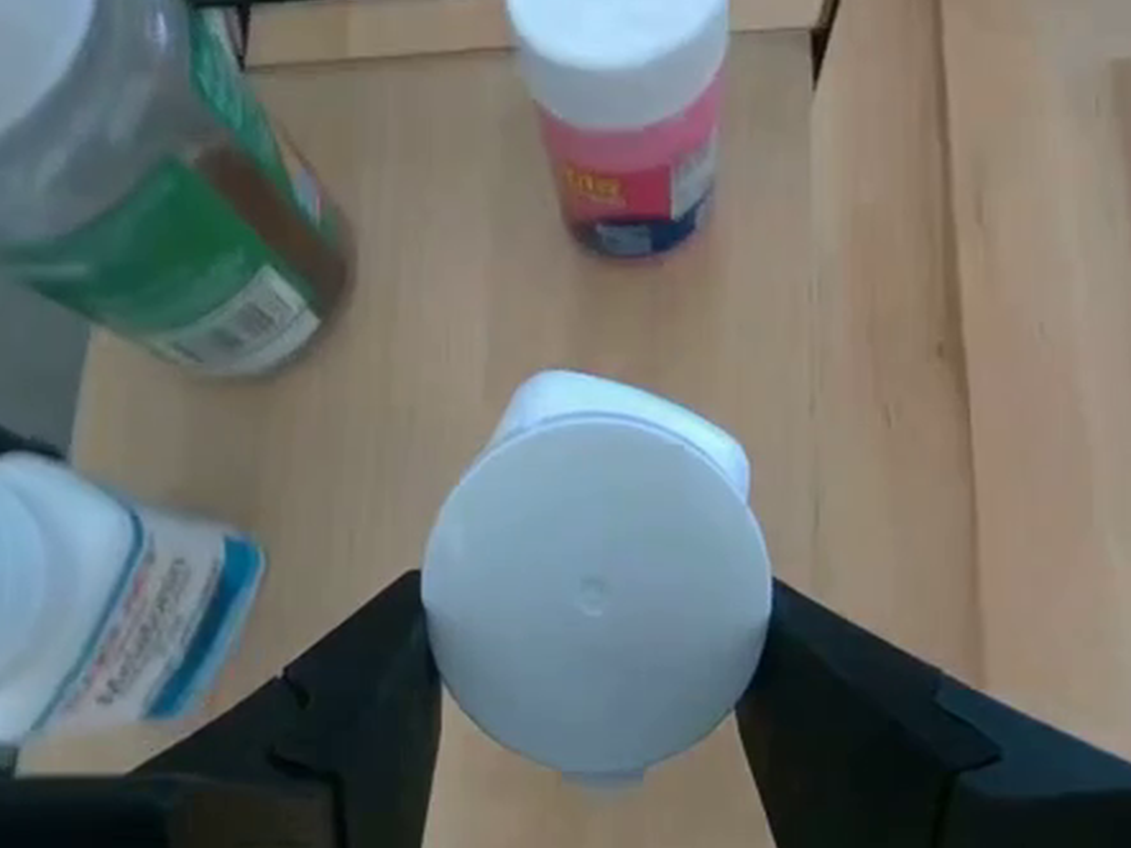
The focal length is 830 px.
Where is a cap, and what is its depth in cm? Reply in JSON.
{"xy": [619, 54], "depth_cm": 13.6}
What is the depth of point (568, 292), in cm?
21.0
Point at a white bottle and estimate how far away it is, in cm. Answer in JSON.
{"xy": [19, 606], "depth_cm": 13.5}
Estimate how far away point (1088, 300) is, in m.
0.328
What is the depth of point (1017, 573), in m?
0.311
